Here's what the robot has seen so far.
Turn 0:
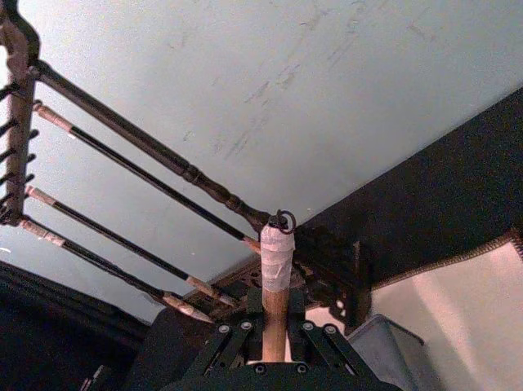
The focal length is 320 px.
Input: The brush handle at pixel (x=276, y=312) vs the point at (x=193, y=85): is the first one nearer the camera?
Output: Yes
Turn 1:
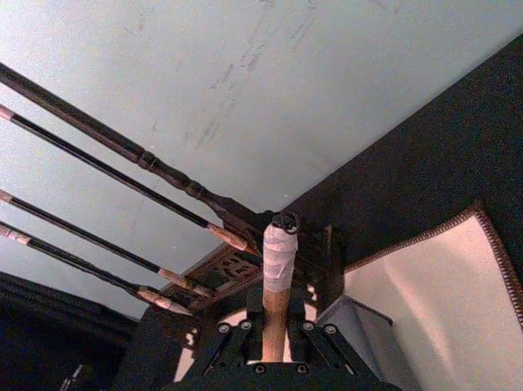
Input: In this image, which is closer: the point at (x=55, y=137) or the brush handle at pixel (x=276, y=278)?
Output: The brush handle at pixel (x=276, y=278)
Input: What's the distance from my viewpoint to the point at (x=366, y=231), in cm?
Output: 31.1 centimetres
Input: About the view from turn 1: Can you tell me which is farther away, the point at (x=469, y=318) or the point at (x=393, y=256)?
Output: The point at (x=393, y=256)
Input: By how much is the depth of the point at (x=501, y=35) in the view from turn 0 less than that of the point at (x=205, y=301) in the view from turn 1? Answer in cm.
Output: 13.3 centimetres
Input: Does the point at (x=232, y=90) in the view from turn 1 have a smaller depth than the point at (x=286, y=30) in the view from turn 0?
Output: No
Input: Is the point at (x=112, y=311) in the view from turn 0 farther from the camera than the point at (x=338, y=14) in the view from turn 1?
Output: Yes
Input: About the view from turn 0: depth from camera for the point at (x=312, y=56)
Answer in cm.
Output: 32.5 centimetres
